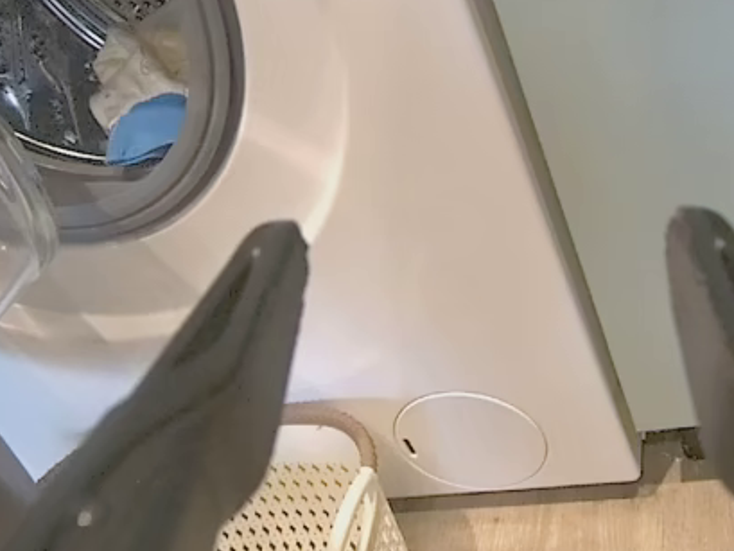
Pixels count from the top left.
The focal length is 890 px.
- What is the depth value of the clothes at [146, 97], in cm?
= 65.7
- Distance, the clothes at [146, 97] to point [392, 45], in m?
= 0.281
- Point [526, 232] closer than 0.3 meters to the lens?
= no
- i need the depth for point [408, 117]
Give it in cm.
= 46.4
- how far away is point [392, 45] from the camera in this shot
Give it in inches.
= 17.2
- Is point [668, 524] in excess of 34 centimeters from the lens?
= yes
